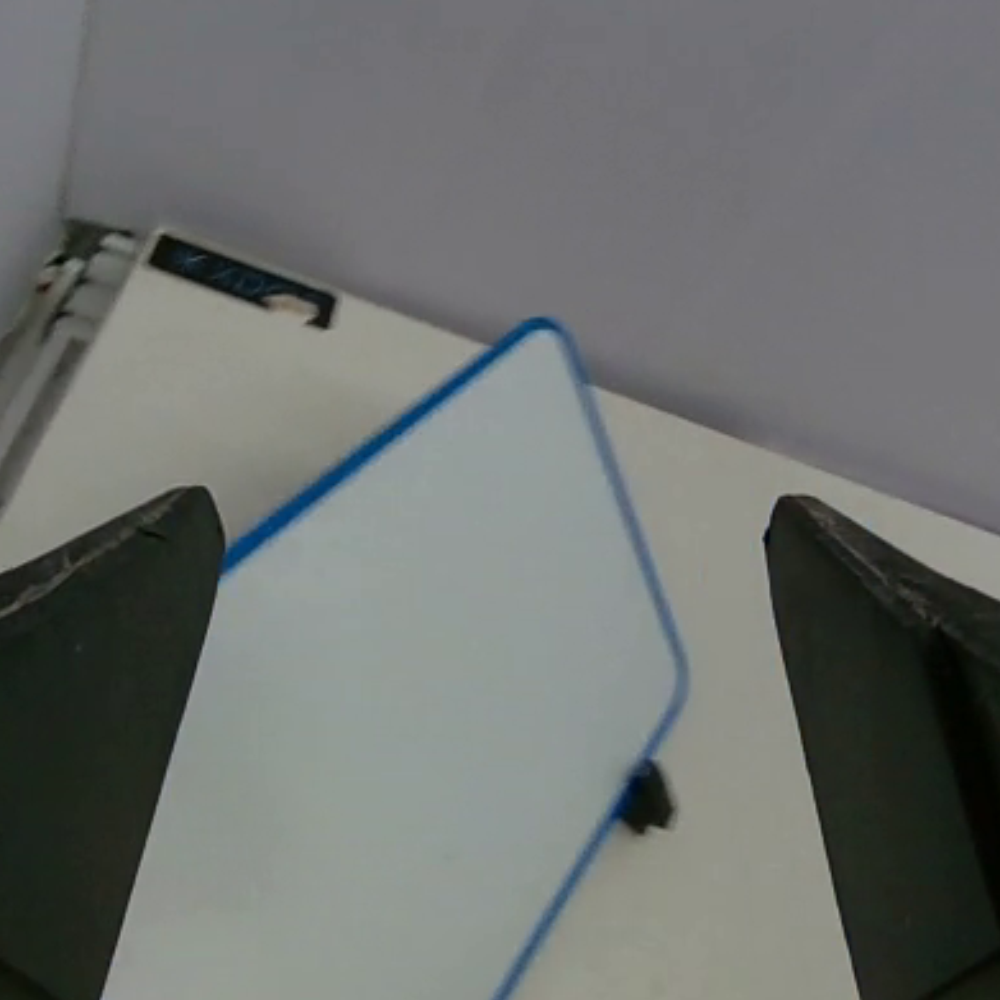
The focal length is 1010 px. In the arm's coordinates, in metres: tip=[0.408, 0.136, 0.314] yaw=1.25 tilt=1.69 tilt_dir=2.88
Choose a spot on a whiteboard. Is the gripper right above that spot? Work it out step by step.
Whiteboard: pixel (413, 661)
Where the gripper would land: (192, 967)
Error right in the image ≈ 0.048 m
Error up in the image ≈ 0.101 m
Image right, in the arm's axes = (cos(yaw), sin(yaw)) = (cos(1.25), sin(1.25)) = (0.315, 0.949)
Image up, in the arm's axes = (-sin(yaw), cos(yaw)) = (-0.949, 0.315)
Move = error right * image right + error up * image up = 0.048 * (0.315, 0.949) + 0.101 * (-0.949, 0.315) = (-0.081, 0.077) m
Goal = tip + move = (0.408, 0.136) + (-0.081, 0.077) = (0.327, 0.213) m
Length of the move = sqrt((-0.081)^2 + 0.077^2) = 0.112 m
Lined up (within 0.02 m)? 0.112 >= 0.02, so no
